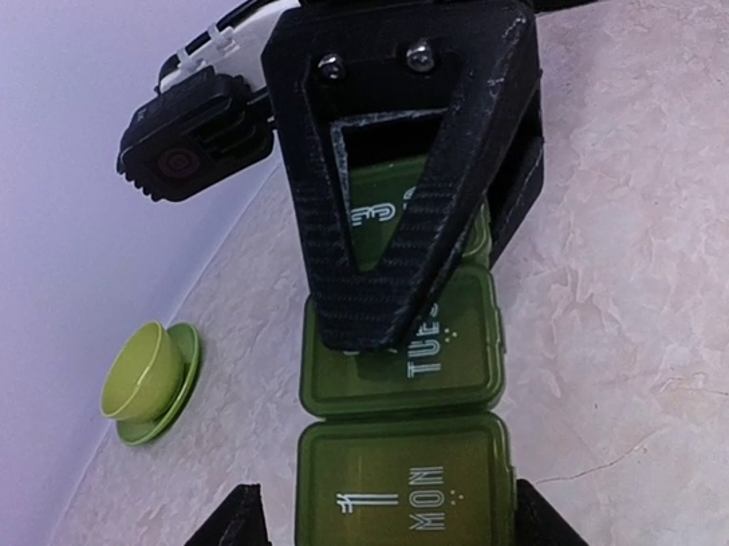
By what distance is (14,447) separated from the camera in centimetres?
46.1

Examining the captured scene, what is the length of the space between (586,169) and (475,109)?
0.252 metres

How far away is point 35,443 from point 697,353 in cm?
68.0

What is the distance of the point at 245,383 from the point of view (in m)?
0.390

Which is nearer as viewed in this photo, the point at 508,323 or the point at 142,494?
the point at 508,323

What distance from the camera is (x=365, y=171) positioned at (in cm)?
10.4

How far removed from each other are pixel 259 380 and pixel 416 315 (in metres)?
0.324

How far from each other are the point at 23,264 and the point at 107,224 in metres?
0.125

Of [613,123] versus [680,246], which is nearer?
[680,246]

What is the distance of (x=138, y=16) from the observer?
549mm

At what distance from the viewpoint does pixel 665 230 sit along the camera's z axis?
227 millimetres

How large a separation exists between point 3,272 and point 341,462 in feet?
1.894

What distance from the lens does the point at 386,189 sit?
10.0 centimetres

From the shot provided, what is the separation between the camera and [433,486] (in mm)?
74

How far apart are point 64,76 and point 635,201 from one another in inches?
25.16

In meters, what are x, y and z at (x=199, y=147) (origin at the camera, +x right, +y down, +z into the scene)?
(-0.056, -0.042, 0.149)

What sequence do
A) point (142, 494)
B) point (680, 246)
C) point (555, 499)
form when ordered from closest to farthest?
point (555, 499), point (680, 246), point (142, 494)

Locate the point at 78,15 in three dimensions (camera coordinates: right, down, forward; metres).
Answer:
(-0.388, -0.346, 0.491)

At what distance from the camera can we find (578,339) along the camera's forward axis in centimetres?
22.8

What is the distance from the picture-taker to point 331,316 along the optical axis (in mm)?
85

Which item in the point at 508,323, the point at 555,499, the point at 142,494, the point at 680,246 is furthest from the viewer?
the point at 142,494

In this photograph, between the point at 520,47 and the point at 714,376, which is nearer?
the point at 520,47

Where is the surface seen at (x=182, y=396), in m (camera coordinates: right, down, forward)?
(-0.173, 0.118, 0.418)
